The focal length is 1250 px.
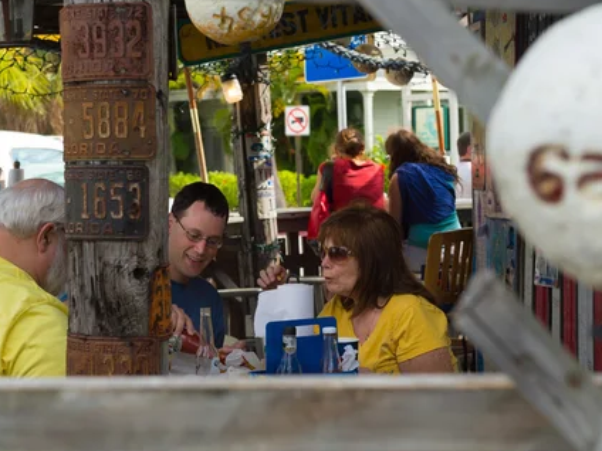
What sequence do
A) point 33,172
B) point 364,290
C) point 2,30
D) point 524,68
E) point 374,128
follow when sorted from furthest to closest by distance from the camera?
point 374,128, point 33,172, point 2,30, point 364,290, point 524,68

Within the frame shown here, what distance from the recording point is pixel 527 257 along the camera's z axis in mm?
5114

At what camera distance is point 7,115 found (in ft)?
92.7

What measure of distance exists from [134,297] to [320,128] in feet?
99.6

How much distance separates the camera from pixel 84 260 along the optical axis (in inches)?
139

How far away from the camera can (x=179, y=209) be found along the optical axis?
505 centimetres

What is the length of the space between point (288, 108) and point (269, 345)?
43.2 feet

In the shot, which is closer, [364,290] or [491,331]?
[491,331]

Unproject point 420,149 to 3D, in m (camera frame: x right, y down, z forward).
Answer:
(0.80, -0.51, 8.30)

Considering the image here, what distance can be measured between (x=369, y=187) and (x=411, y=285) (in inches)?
197

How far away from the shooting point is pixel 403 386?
6.43ft

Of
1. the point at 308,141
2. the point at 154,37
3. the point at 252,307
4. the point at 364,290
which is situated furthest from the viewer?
the point at 308,141

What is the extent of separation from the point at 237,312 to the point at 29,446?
5.72 metres

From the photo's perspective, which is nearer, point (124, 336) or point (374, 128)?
point (124, 336)

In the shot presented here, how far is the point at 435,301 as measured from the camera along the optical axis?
457cm

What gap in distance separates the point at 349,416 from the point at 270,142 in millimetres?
7624

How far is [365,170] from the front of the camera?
9.42m

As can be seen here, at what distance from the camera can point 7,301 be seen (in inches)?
137

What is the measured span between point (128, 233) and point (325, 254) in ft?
3.77

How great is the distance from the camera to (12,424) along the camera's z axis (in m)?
2.04

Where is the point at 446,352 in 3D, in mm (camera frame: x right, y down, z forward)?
(497, 434, 4241)

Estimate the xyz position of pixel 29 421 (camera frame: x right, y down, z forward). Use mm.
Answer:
(-445, 322, 2040)

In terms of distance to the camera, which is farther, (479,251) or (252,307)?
(252,307)
